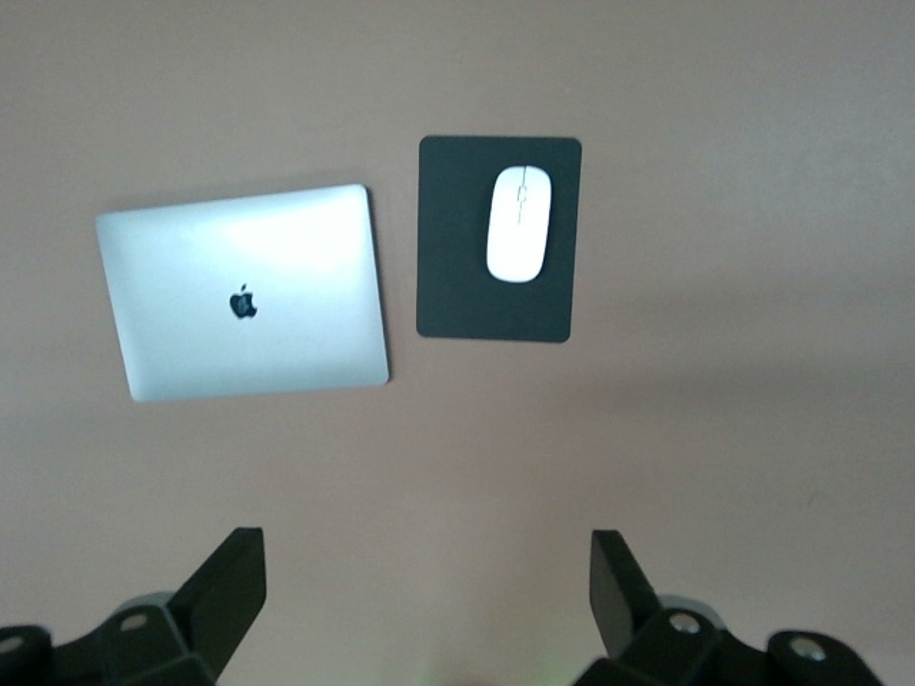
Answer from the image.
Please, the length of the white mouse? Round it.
About 0.12 m
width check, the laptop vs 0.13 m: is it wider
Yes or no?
Yes
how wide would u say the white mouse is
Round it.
About 0.06 m
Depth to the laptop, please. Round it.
About 0.60 m
